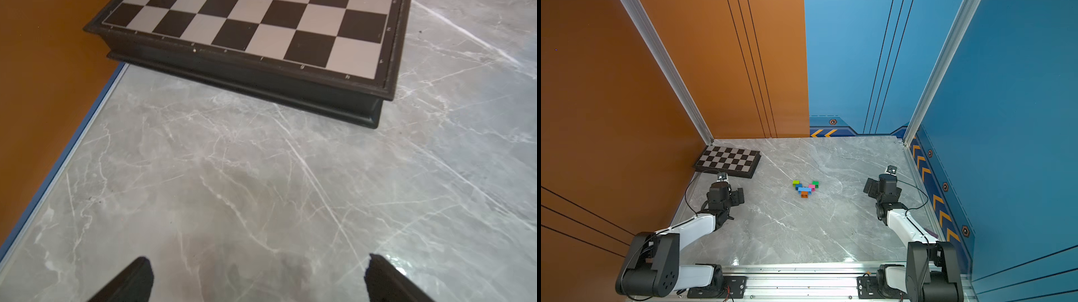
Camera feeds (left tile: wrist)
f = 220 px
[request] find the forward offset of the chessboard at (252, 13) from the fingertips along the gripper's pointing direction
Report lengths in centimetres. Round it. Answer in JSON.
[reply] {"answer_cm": 19}
